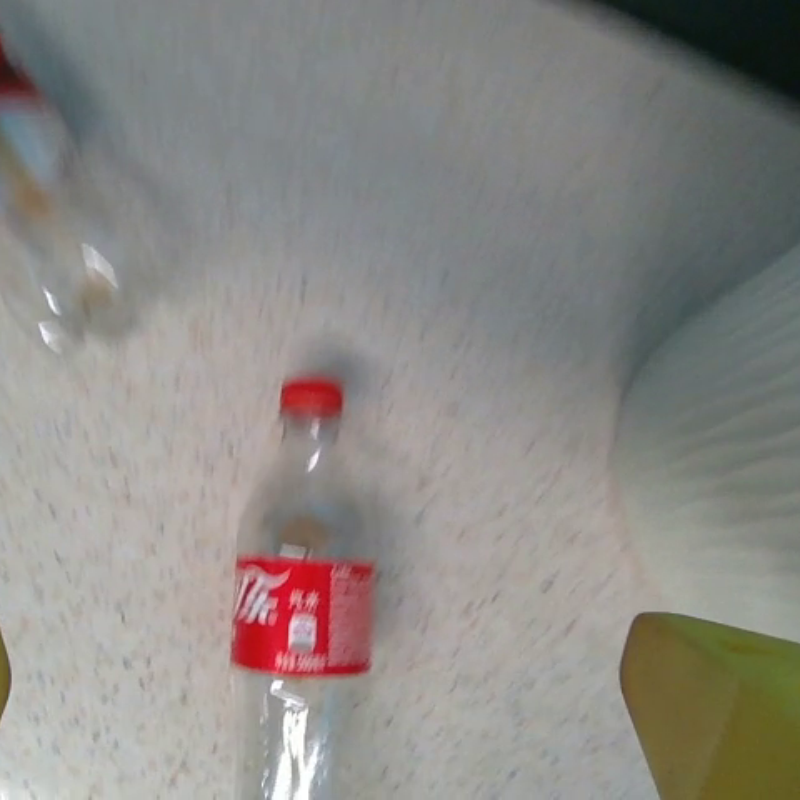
1. Along the approach vector, what's the offset from the TCP to the red cap at (310, 395)? Tell me briefly.
Looks like 211 millimetres.
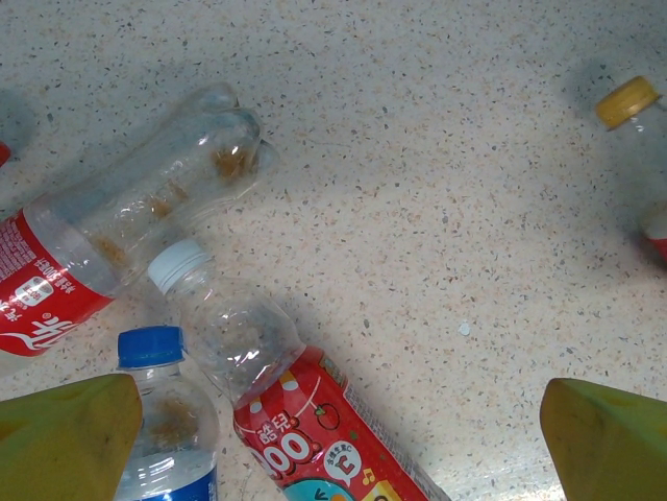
2. Along the approach vector, what's the offset from the TCP to the blue-capped bottle at (172, 461)? Tell me briefly.
Looks like 50 millimetres.
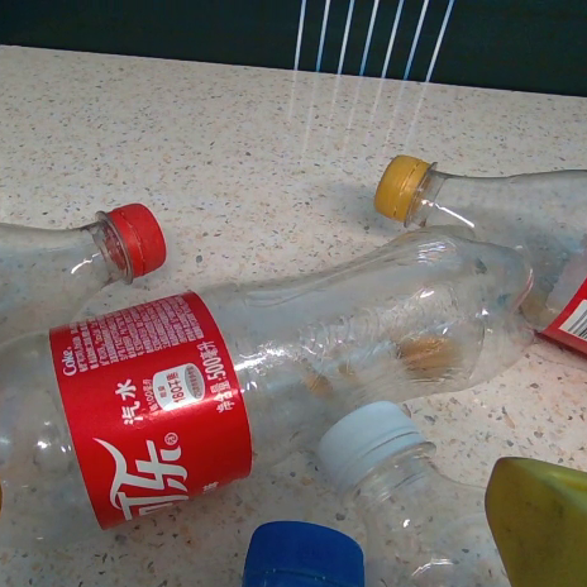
3. Along the approach vector, what's the offset from the TCP to the blue cap at (305, 559)? Tell me briefly.
Looks like 8 millimetres.
